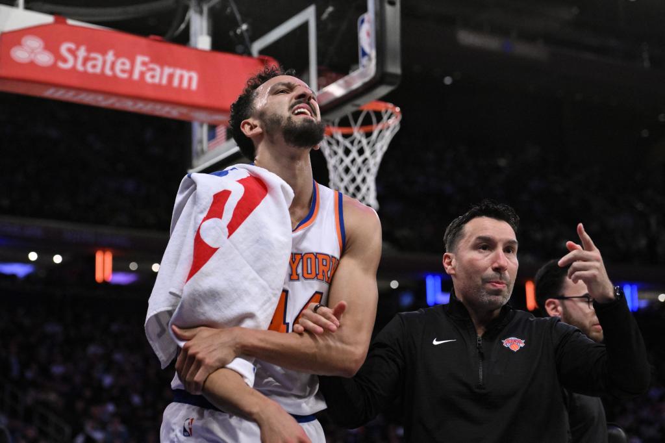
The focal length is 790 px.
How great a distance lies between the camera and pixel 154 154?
18547mm

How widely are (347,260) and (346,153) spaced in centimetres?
630

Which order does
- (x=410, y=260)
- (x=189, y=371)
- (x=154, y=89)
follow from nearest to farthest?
(x=189, y=371)
(x=154, y=89)
(x=410, y=260)

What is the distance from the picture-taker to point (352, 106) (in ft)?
17.7

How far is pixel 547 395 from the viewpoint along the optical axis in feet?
9.70

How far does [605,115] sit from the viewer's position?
2312 centimetres

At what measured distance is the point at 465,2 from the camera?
16.5 m

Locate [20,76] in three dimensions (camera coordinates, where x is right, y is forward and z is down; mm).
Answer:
(-1957, 4953, -910)

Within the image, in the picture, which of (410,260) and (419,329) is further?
(410,260)

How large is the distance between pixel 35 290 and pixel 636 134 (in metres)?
17.1

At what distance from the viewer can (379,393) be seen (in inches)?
116

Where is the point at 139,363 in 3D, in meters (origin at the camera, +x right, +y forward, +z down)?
(-3.71, 15.15, 2.72)

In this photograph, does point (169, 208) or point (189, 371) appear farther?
point (169, 208)

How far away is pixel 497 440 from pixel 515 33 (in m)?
16.0

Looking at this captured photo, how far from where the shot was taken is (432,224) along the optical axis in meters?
19.5

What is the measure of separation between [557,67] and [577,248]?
15739 millimetres

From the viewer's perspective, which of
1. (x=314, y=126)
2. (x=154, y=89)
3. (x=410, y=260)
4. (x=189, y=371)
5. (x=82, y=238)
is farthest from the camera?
(x=410, y=260)

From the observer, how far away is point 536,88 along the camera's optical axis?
19.4 m

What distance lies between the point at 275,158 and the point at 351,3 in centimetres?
310

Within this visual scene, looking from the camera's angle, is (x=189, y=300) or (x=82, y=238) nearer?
(x=189, y=300)

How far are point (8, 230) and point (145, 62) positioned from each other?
1043 cm

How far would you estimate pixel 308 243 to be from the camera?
263 centimetres

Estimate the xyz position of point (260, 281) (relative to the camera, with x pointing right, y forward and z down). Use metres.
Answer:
(-0.21, 2.30, 0.18)
